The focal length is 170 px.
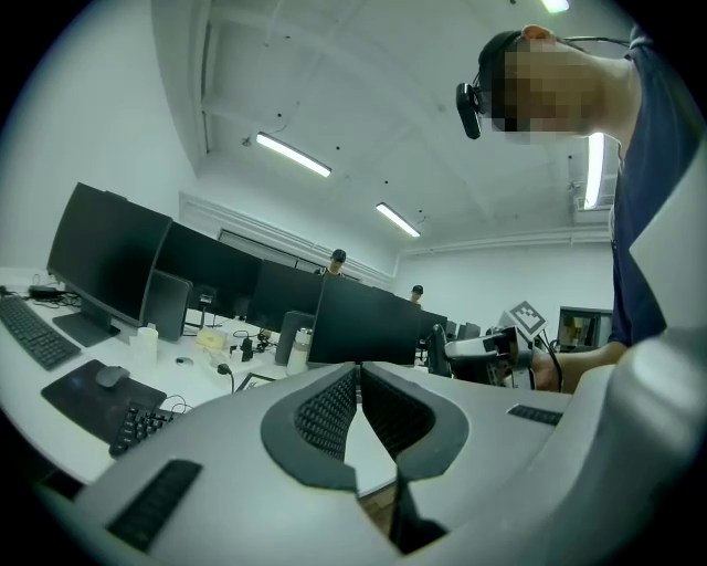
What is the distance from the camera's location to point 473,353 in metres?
0.193

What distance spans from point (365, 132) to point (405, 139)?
24.16 inches

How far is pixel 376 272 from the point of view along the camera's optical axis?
14.523 ft

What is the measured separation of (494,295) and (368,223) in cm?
334.5

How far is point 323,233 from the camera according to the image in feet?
11.927

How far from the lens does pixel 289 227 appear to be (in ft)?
10.594

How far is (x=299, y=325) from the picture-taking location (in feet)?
2.302

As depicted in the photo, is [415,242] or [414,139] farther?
[415,242]

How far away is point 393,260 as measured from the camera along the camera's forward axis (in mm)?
4821

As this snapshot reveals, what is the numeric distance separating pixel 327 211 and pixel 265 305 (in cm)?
332.7

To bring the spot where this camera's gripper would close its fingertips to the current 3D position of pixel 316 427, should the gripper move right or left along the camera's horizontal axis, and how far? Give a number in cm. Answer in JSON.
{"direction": "left", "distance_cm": 2.6}

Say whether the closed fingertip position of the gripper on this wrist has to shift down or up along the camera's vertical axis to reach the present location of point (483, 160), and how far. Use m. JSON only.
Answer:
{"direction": "up", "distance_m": 1.845}

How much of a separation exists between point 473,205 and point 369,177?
209.5 cm

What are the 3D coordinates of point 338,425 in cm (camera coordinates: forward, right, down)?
(7.7, -0.9, 8.2)

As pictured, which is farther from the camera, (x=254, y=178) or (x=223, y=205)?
(x=254, y=178)

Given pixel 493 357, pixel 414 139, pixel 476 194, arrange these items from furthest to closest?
pixel 476 194 > pixel 414 139 > pixel 493 357

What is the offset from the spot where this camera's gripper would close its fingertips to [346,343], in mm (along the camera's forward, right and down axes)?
(460, -35, 165)

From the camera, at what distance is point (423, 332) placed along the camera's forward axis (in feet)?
4.837

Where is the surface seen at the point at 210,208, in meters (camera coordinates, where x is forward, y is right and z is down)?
(2.355, -2.635, -1.350)

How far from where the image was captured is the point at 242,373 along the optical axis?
1.545 ft

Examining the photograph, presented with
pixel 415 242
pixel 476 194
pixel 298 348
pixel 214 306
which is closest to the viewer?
pixel 298 348

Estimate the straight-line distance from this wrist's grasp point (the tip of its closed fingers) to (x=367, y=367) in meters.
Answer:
0.013

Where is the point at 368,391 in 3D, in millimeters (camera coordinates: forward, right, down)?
(95, 9, 70)

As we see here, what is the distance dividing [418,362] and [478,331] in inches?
34.37

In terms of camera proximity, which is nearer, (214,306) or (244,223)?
(214,306)

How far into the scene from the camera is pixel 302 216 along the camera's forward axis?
336.1cm

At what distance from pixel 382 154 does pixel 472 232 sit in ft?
8.427
